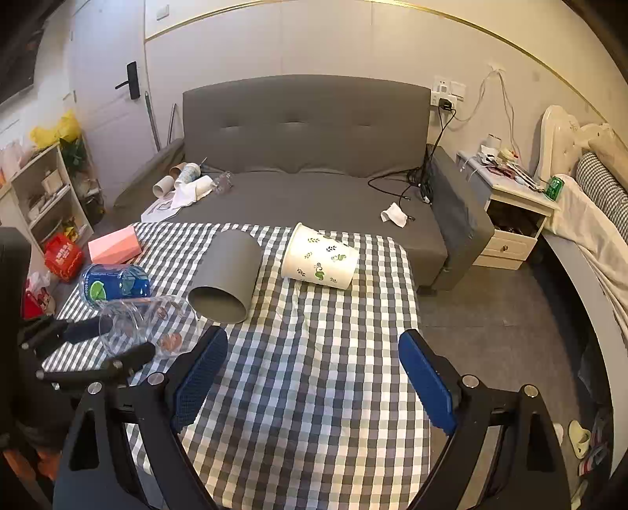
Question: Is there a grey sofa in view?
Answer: Yes

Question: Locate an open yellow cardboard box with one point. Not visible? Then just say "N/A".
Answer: N/A

